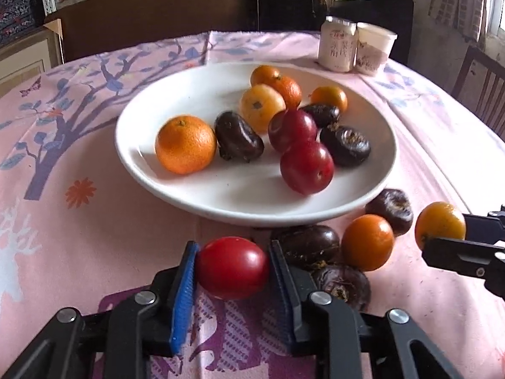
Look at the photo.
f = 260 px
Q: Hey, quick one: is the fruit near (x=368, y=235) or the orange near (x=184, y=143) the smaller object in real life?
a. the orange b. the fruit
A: b
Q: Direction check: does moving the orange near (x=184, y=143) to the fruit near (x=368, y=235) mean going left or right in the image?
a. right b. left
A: a
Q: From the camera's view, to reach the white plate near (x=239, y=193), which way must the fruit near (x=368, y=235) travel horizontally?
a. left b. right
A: a
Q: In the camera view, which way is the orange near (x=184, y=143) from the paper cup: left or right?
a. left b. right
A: a
